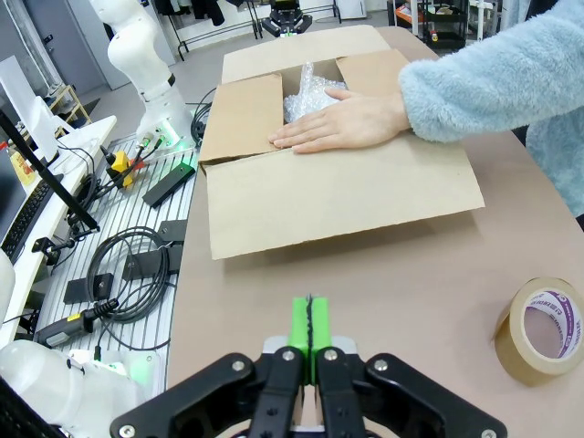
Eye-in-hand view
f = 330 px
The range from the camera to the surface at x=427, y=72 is 31.1 cm.
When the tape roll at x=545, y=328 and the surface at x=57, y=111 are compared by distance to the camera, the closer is the tape roll at x=545, y=328.
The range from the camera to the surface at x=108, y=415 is 37.3 cm.
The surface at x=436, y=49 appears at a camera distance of 248.2 cm.
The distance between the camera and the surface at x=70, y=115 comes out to 259.3 cm.
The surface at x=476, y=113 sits 29.9 cm from the camera.
